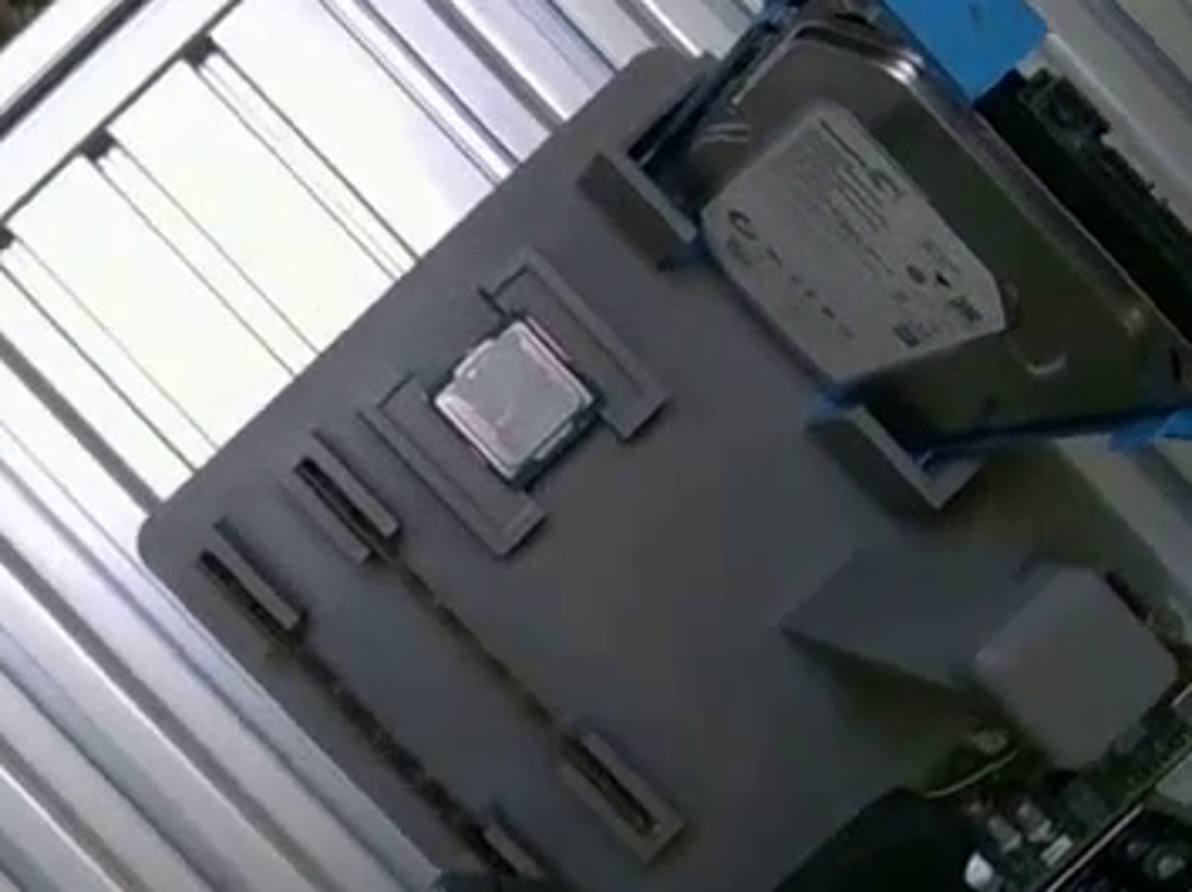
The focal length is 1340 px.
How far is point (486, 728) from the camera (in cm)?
37.1
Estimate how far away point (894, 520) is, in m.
0.375
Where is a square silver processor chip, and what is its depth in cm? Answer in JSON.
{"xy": [510, 398], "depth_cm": 36.0}
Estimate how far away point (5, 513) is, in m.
0.377
